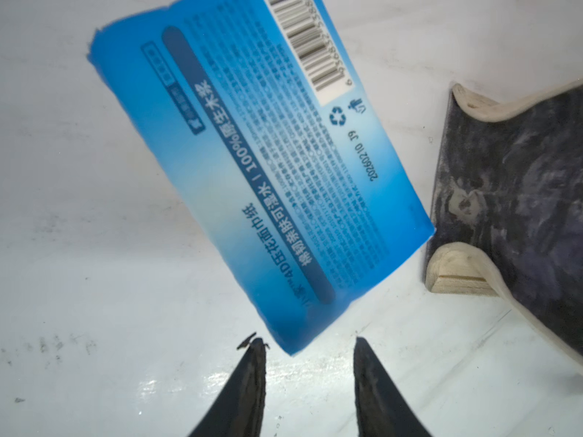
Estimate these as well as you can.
Moving forward 1 cm along where it's aimed, does the hand stay short of the blue pack at pixel column 232, row 79? -> yes
Alignment to the blue pack at pixel column 232, row 79, two components please: lateral and vertical. [cm] -> left 2.4 cm; up 8.8 cm
